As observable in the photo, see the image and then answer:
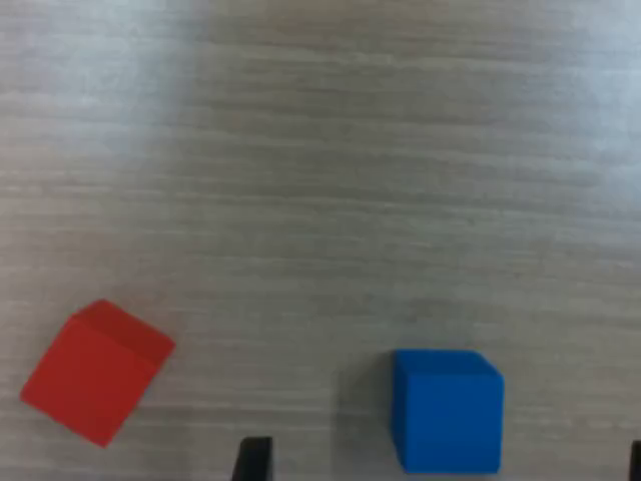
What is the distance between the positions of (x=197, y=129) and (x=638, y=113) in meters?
0.128

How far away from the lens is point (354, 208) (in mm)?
180

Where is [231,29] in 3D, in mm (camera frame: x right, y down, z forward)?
(-25, -60, 175)

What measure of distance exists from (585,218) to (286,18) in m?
0.105

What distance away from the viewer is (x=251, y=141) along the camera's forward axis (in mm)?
177

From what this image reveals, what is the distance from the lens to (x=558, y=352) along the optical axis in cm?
18.5

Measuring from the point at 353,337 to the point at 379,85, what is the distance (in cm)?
7.4

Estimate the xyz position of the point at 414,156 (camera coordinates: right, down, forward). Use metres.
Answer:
(0.028, -0.025, 0.179)

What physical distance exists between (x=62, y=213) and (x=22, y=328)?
35 mm

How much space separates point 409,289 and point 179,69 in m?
0.092

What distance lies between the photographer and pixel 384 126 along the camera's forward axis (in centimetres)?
17.8

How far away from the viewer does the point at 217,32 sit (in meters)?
0.174

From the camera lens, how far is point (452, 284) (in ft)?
0.598

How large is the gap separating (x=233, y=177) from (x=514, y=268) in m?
0.087

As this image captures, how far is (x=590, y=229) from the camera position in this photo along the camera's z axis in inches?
7.19

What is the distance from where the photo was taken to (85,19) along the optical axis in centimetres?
17.3

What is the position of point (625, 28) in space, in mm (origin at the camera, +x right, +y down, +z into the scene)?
(88, -62, 178)

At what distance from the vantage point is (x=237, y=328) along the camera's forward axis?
0.594 ft
